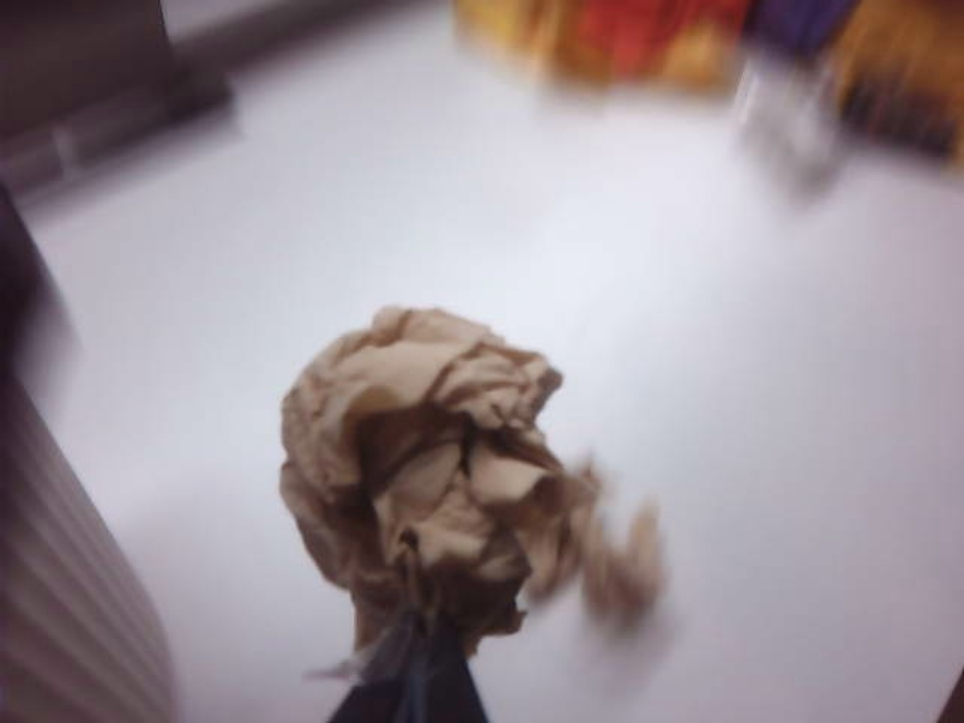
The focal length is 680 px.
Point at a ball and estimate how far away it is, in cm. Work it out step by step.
Pixel: (422, 460)
Opposite edges: (433, 308), (491, 635)
Span in pixels = √((491 − 433)² + (635 − 308)²) = 332 px
True span ≈ 5.2 cm
Depth = focal length × true span / span in pixels = 680 × 5.2 / 332 = 10.7 cm
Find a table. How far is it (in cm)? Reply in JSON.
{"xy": [723, 378], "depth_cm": 42.2}
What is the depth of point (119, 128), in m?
0.497
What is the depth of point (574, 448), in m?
0.385
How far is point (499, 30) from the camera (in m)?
0.601
